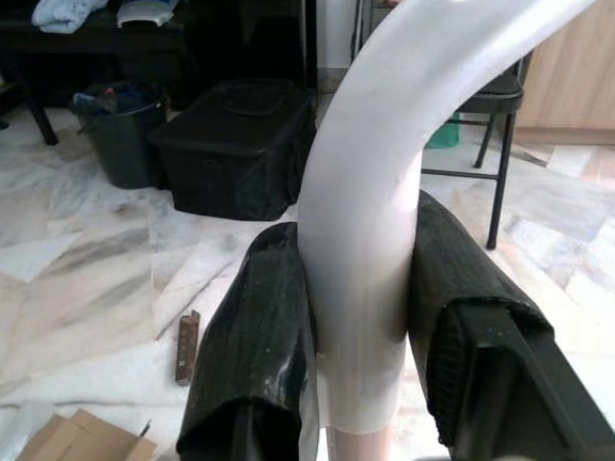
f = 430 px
Query: The spot at pixel x=29, y=299 vs the spot at pixel x=348, y=372, which is nearer the lens?
Result: spot at pixel x=348, y=372
Query: Given the spot at pixel x=442, y=72 and the spot at pixel x=513, y=120, return the one farther from the camera.
Result: spot at pixel x=513, y=120
Query: Camera-to-spot at pixel x=285, y=152 range in centimetres? Digits only.
Result: 113.6
Query: What is the distance between the camera and the spot at pixel x=604, y=314 in centimetres? Digits only.
Result: 93.9
